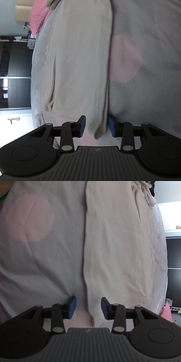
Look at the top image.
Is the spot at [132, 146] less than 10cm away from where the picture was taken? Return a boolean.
true
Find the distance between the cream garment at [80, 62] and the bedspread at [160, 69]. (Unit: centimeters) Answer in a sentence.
It's about 14.4cm.
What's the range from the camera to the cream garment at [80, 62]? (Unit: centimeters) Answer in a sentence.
Its depth is about 19.4cm.
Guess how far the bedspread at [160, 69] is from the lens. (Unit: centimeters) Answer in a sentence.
The camera is 8.4cm from the bedspread at [160, 69].
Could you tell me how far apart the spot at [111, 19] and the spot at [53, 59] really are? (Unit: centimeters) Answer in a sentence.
That's roughly 25.4cm.
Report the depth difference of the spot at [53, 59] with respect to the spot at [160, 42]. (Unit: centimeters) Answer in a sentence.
The spot at [53, 59] is farther by 24.9cm.
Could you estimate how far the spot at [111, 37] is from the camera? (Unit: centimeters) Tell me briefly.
13.3cm or so.
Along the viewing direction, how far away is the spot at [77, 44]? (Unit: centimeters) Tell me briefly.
Roughly 20.5cm from the viewpoint.
